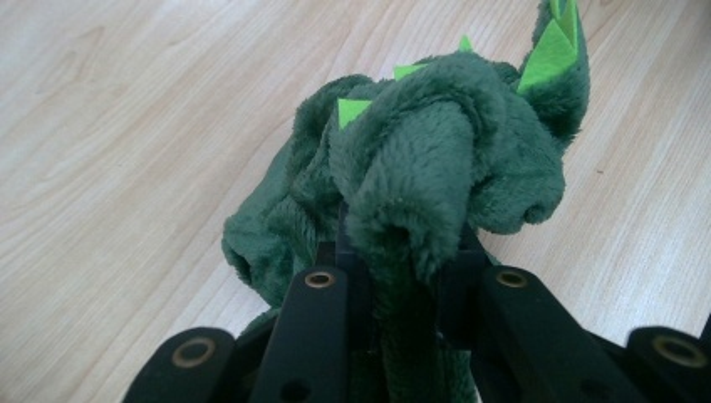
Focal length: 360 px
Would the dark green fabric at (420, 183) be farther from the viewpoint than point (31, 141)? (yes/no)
No
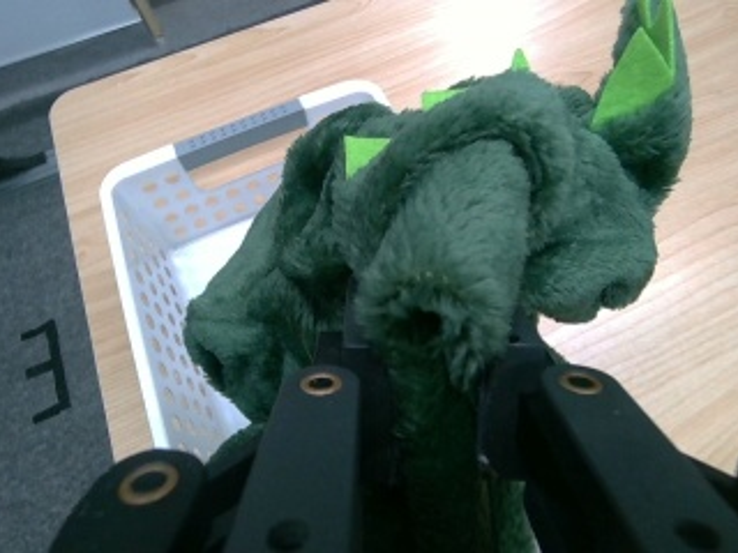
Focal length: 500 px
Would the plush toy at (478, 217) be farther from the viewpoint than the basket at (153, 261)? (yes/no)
No
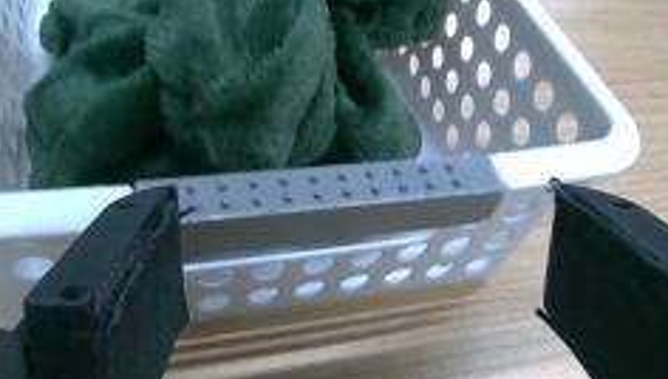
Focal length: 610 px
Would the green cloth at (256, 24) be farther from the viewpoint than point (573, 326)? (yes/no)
Yes
